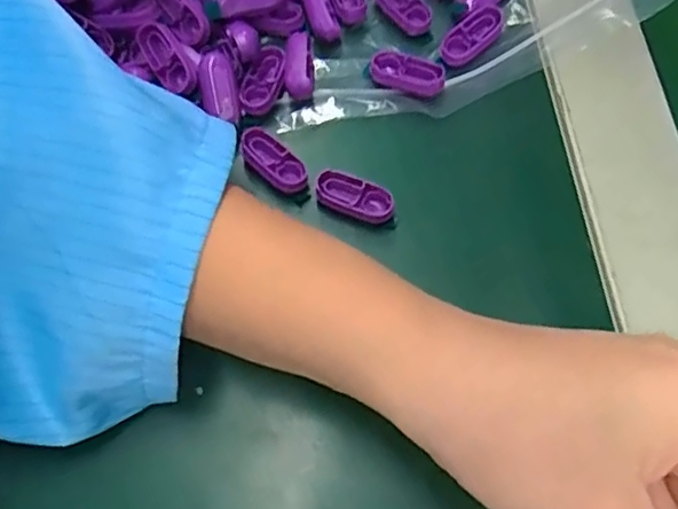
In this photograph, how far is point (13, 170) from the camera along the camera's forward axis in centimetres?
19.8

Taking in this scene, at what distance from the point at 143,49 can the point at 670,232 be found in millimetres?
236

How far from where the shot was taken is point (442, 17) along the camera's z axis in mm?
310

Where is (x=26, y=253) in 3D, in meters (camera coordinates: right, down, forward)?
(-0.097, 0.000, 0.203)

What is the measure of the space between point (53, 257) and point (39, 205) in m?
0.016

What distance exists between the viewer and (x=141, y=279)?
0.195 m

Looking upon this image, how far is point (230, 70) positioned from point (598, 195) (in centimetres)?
16.5

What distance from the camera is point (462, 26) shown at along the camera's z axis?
300mm

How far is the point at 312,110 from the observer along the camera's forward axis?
0.969 feet

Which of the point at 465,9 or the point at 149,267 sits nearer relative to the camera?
the point at 149,267

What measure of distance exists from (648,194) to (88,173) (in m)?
0.221

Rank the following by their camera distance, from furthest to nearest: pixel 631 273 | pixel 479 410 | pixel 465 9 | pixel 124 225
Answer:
1. pixel 465 9
2. pixel 631 273
3. pixel 124 225
4. pixel 479 410

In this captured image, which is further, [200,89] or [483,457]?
[200,89]

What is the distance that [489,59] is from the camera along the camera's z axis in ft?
0.968

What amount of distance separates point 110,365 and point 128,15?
161 mm

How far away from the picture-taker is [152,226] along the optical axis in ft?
0.633

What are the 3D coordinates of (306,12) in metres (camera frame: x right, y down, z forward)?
(-0.015, -0.111, 0.302)

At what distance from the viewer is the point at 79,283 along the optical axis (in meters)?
0.199

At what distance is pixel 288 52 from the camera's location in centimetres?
29.1

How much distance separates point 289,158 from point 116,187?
9.5 cm

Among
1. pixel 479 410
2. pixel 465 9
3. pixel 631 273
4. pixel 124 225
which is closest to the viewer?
pixel 479 410

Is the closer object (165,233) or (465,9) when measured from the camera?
(165,233)

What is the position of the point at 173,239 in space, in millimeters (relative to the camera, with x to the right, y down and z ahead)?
(-49, -5, 193)
